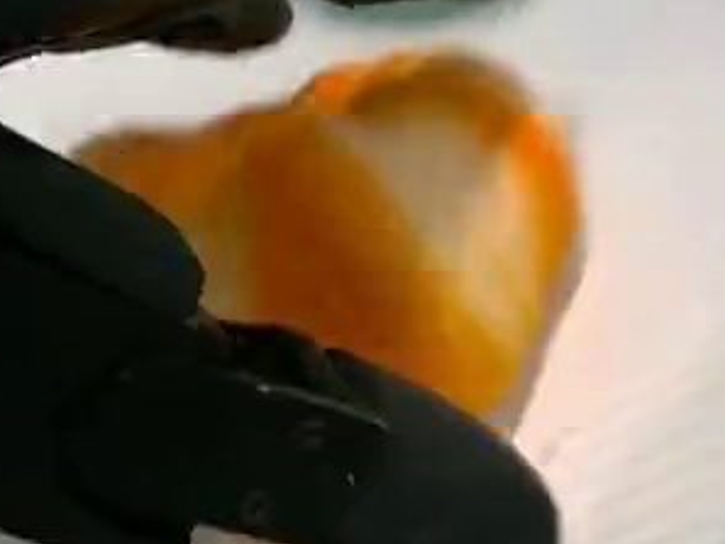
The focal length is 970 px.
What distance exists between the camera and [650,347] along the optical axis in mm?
190

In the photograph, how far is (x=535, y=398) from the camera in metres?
0.18

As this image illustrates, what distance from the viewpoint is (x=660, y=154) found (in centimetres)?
22.7

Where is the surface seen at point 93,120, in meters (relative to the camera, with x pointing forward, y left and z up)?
(0.272, 0.076, 0.043)

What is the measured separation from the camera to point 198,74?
281 mm

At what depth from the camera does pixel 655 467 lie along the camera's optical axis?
17.1 cm

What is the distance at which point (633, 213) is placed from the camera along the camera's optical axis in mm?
215

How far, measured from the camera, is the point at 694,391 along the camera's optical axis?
18.1 cm

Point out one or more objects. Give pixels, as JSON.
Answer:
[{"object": "bread", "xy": [391, 206]}]

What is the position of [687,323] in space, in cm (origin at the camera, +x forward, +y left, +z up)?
(19.2, -6.4, -1.0)

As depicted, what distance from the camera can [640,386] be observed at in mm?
184
